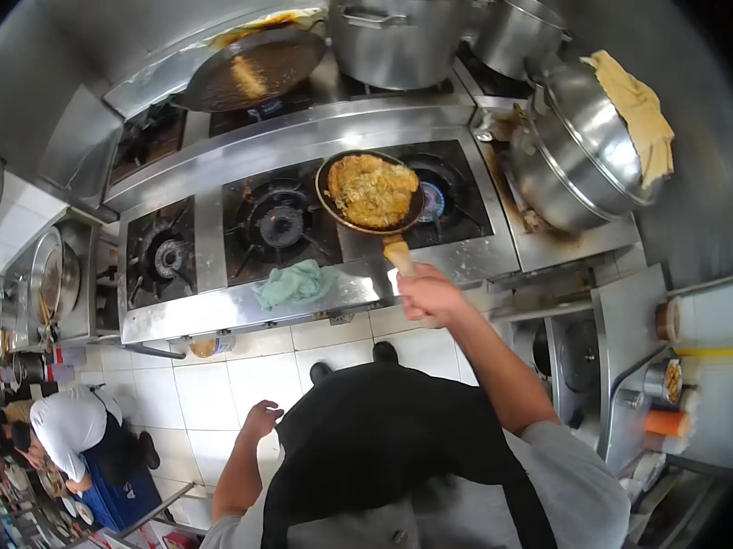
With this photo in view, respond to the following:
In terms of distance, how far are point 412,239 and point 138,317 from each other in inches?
32.27

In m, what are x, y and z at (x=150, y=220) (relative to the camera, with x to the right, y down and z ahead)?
(-0.672, -0.176, 0.682)

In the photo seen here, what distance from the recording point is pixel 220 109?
0.567 meters

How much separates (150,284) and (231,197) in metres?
0.371

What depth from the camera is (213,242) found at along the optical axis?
680 mm

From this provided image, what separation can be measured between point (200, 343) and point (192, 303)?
1.802ft

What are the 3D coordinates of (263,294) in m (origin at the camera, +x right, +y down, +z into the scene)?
(-0.238, 0.046, 0.623)

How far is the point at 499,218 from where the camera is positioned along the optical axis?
689 millimetres

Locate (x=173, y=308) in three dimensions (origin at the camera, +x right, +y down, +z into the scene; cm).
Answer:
(-55.3, 9.7, 66.9)

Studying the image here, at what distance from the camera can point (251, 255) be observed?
0.669 metres

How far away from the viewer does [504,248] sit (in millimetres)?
672

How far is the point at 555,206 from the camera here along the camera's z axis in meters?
0.633

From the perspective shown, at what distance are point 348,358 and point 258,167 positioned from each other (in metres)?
0.961

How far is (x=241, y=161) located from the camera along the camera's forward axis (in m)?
0.718

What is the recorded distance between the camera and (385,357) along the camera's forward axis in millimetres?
1309

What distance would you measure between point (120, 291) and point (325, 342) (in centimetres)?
94.4

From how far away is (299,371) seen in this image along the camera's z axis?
1.316 m

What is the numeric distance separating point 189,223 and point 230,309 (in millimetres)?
284
